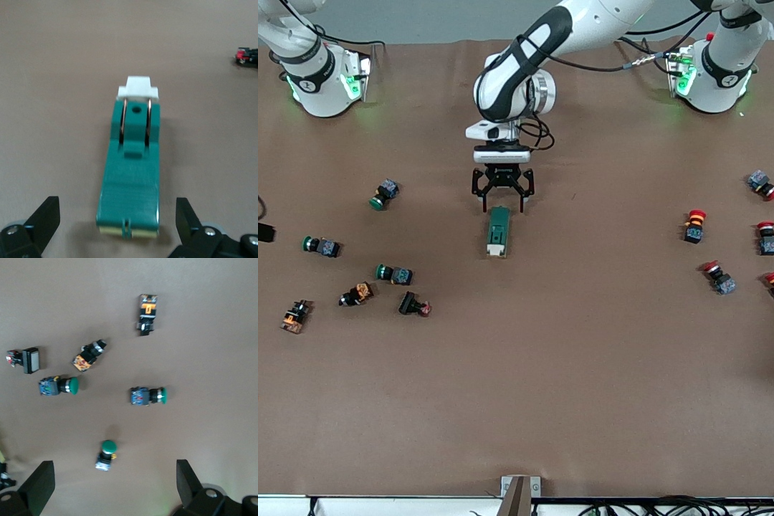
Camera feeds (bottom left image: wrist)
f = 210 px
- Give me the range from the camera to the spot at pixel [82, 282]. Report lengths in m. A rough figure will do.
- Approximately 0.40 m
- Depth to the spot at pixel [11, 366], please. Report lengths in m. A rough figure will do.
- Approximately 0.46 m
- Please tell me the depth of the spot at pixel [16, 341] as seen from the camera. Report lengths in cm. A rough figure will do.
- Approximately 44 cm
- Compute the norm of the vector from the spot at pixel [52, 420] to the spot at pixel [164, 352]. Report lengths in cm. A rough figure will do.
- Approximately 31 cm
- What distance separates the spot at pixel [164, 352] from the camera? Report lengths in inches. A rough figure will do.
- Approximately 18 in
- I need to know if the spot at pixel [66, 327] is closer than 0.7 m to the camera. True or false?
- True
